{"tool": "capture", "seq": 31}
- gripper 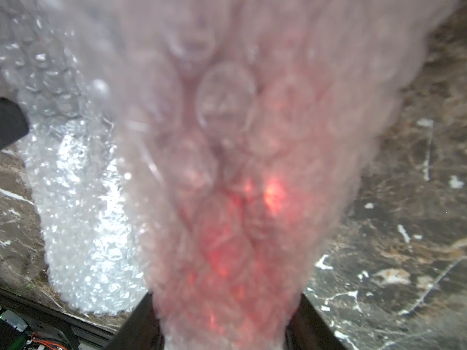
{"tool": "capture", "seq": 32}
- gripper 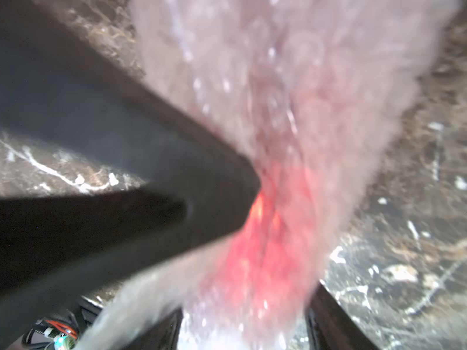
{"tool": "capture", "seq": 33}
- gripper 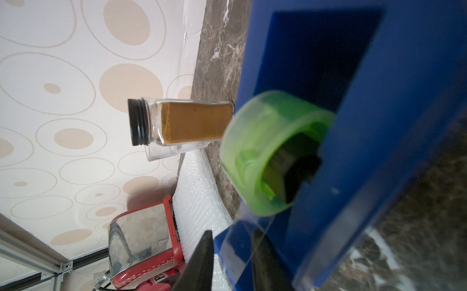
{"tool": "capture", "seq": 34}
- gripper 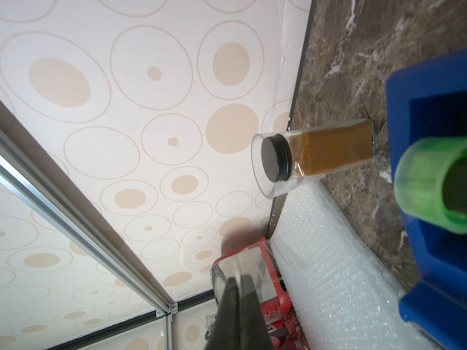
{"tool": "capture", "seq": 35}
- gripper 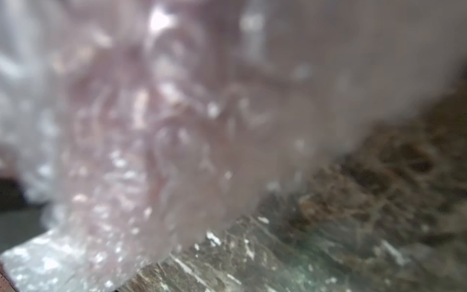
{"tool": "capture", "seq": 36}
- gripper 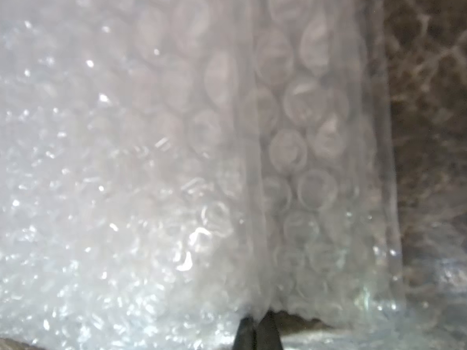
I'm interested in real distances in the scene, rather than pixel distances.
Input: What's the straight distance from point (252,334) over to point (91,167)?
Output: 0.071 m.
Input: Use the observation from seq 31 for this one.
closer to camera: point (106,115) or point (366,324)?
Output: Point (106,115).
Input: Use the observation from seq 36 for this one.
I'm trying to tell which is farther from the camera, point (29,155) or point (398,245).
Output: Point (29,155).
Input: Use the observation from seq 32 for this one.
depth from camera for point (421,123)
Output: 0.078 m.
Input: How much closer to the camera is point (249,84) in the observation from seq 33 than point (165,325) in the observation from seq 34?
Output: 0.747 m.
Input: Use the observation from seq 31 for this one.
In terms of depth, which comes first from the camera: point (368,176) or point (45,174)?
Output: Point (368,176).
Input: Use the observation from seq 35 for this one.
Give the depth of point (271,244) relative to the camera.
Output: 0.101 m.
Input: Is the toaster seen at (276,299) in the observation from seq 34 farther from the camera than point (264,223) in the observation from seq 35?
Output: Yes.
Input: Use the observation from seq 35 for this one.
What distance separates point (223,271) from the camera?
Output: 0.127 m.
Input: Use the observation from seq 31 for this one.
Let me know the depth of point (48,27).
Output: 0.084 m.
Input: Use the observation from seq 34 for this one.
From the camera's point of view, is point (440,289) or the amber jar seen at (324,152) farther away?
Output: The amber jar seen at (324,152).
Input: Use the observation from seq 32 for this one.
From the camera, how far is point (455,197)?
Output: 0.083 m.
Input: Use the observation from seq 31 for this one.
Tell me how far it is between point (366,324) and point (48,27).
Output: 0.226 m.
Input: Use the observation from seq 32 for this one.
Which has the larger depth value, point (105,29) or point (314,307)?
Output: Point (105,29).
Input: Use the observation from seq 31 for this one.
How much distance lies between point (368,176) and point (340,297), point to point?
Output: 0.076 m.
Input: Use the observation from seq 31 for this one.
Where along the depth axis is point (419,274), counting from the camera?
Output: 0.103 m.
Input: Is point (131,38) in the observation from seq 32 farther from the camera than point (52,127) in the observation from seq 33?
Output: No.
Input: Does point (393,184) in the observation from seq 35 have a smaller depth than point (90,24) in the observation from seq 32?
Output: Yes.
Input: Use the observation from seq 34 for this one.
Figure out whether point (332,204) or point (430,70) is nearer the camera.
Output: Point (430,70).
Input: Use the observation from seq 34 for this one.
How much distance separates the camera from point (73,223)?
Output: 0.360 m.
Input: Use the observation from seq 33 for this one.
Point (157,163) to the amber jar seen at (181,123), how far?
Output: 0.392 m.
